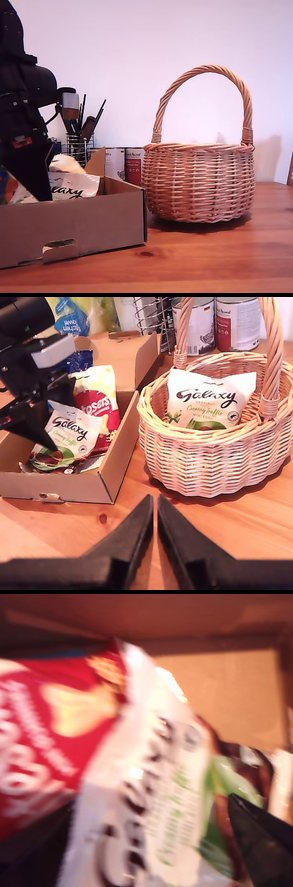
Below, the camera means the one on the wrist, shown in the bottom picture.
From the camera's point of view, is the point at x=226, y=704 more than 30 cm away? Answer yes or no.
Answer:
No
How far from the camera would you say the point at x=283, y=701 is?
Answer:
18.2 cm
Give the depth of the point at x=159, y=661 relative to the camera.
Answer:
17.4 cm
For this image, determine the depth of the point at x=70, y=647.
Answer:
16.9 cm
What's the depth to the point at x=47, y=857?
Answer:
9.5 cm
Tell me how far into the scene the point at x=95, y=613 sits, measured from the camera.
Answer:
14.0 cm
